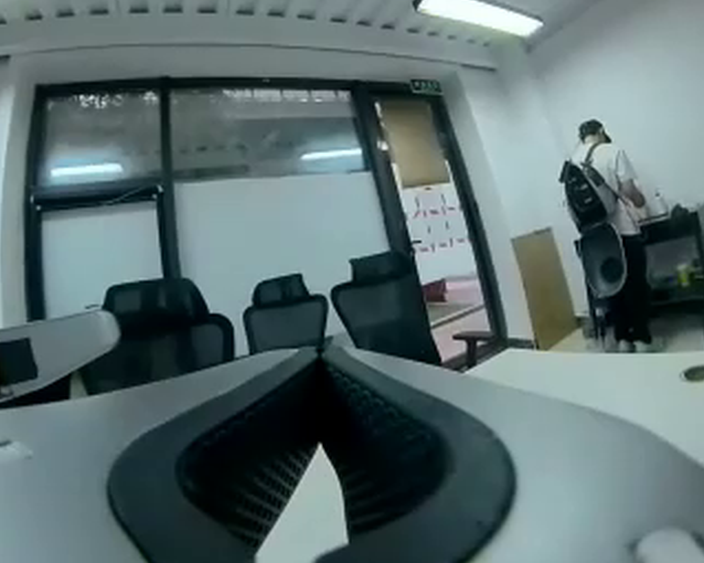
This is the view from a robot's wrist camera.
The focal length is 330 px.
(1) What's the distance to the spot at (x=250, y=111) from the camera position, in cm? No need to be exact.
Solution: 216 cm
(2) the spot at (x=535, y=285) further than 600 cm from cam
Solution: No
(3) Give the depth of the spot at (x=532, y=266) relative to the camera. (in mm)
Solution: 2753 mm
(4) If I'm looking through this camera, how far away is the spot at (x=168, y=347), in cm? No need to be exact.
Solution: 99 cm
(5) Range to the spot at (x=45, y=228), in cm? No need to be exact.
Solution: 157 cm
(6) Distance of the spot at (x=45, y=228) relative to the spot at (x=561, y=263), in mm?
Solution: 4076 mm
